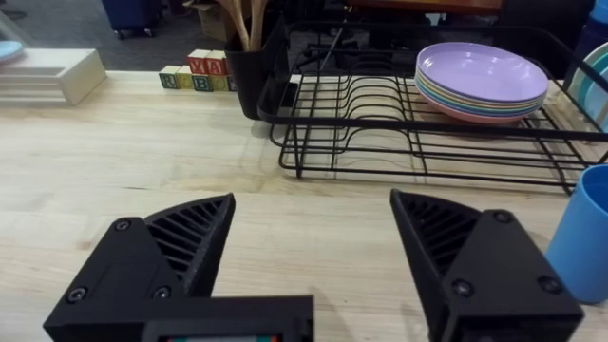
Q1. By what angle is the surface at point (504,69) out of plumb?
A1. 55°

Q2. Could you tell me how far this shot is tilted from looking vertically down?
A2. 49°

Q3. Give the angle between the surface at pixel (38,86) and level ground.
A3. 85°

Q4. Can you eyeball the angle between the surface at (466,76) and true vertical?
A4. 80°

